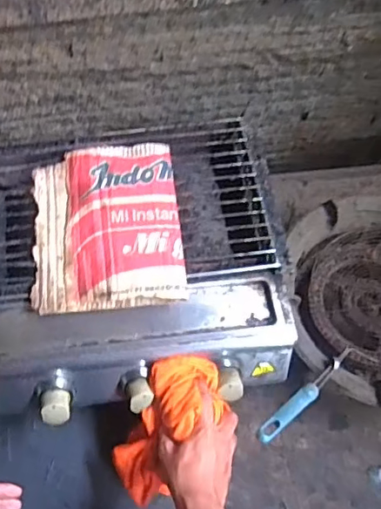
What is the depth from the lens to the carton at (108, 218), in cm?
71.5
